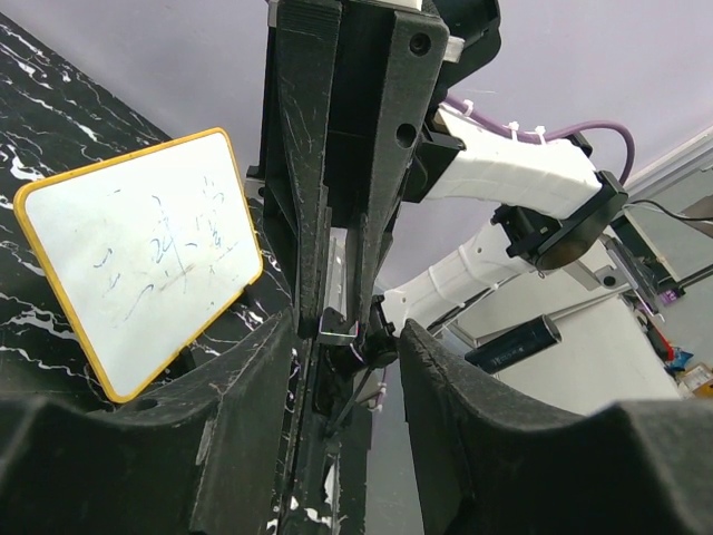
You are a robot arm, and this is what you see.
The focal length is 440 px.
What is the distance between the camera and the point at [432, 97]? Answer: 28.1 centimetres
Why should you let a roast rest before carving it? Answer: Resting lets the juices settle back through the meat, so less runs out when you carve it.
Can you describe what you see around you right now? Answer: My black gripper fingers are at the bottom of the view, and another robot arm with white links and black joints reaches in from the right. A small board with some faint pen marks on it sits on a dark, marble-patterned surface to the left. Behind everything is a plain pale wall, with a few odds and ends at the far right.
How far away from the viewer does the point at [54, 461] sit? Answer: 3.6 centimetres
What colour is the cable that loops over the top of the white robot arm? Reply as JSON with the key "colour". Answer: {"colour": "purple"}
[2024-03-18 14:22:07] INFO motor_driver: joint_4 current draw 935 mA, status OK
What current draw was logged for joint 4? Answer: It was 935 mA.
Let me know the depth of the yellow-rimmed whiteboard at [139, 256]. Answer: 43.0 centimetres
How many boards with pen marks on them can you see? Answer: I can see one board with pen marks on it.
